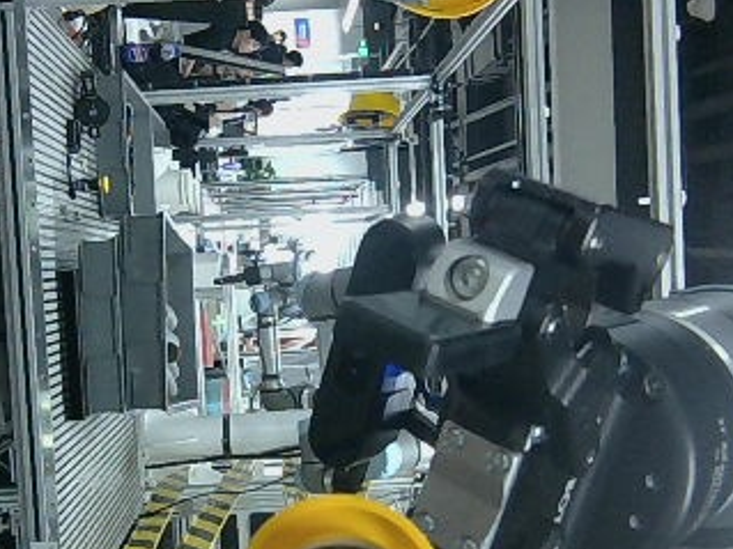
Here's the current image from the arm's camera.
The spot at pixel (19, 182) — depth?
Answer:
195.3 cm.
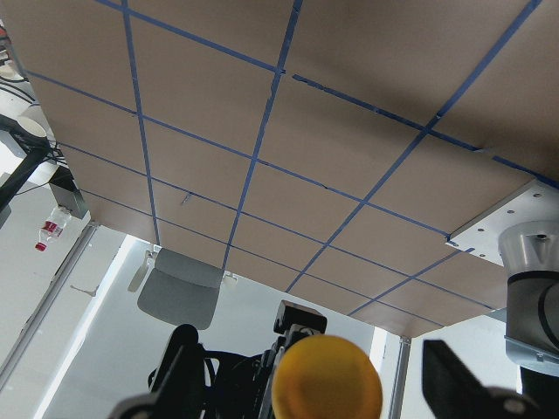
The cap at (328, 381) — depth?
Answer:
13.8 cm.
